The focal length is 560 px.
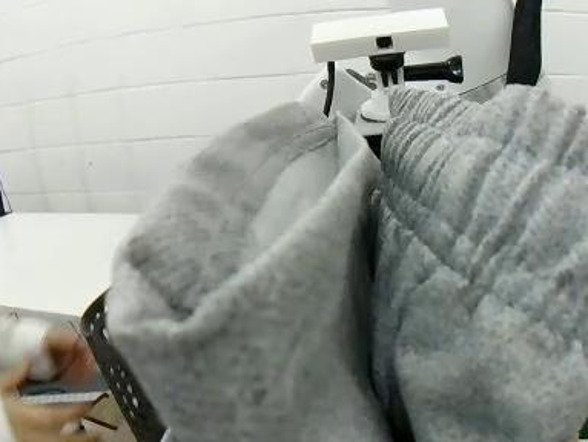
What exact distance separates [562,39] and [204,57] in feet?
3.73

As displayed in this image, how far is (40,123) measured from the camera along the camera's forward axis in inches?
79.92

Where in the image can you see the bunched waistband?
(435, 321)

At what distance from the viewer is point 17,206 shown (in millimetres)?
2194

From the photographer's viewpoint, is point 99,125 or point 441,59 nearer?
point 441,59

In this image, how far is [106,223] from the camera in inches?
60.92

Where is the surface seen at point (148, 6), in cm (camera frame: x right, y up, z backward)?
(-50.8, 73.8, -177.7)

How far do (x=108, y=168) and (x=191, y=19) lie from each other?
0.64m

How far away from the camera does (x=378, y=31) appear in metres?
0.30

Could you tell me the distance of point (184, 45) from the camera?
5.879ft

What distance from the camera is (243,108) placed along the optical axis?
1812mm

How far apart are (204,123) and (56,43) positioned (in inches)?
27.18

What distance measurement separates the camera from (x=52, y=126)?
2.02m

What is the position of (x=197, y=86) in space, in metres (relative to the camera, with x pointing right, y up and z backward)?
(-0.330, 0.455, -1.828)

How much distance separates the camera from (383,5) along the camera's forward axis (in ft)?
5.26
